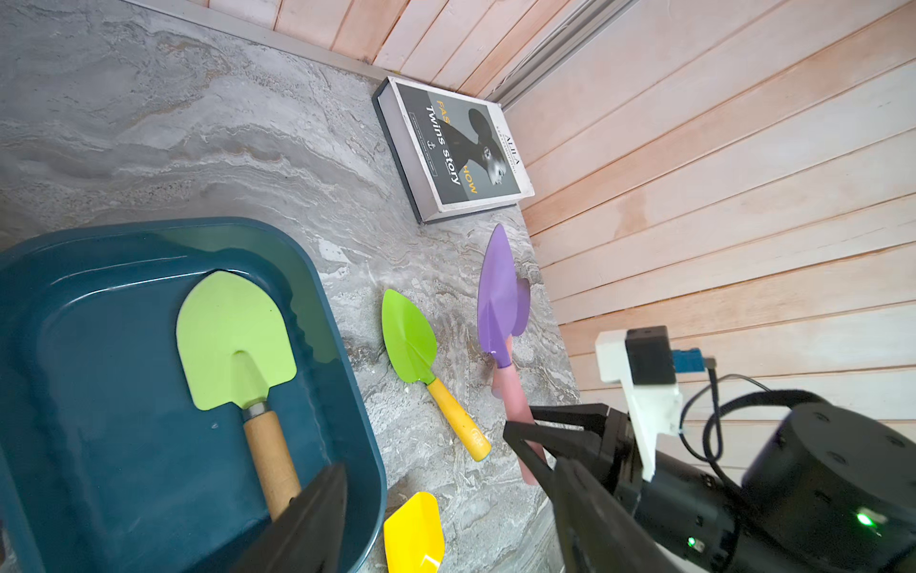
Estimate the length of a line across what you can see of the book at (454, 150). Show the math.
Actual size ≈ 17.7 cm
Edges: (431, 86), (477, 211)
Apparent size = √((477 − 431)² + (211 − 86)²) = 133 px
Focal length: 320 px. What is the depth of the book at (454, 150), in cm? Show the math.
Depth = focal length × actual size ÷ apparent size = 320 × 17.7 ÷ 133 = 42.6 cm
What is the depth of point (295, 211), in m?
0.32
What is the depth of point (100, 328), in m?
0.21
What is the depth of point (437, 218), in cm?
45.5
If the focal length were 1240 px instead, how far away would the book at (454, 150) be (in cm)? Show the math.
Depth = focal length × actual size ÷ apparent size = 1240 × 17.7 ÷ 133 = 165.0 cm
